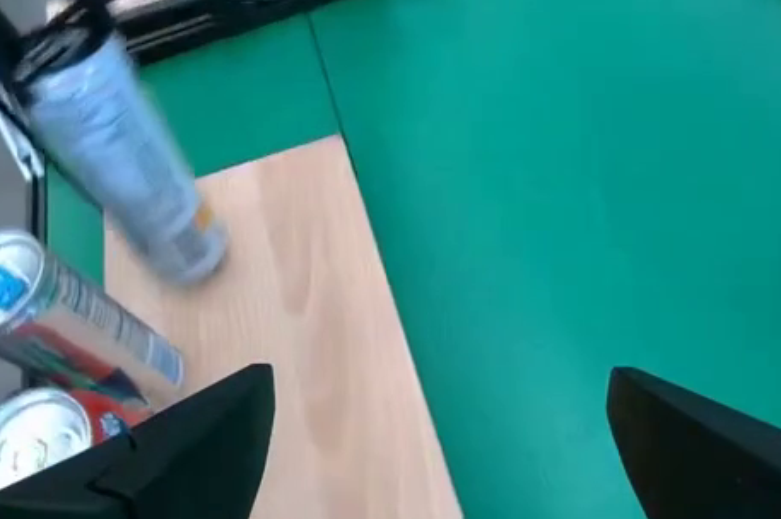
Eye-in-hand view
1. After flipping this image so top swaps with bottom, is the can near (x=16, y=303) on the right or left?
left
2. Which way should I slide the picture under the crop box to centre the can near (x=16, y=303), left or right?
right
